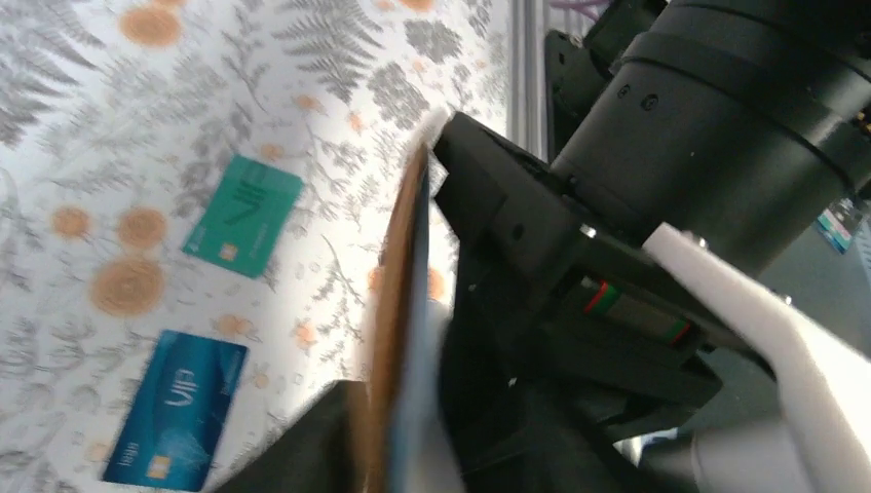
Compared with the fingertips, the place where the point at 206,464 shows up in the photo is lower.
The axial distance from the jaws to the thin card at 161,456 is 10.4 centimeters.
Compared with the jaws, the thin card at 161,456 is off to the left.
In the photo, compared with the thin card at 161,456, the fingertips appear higher.
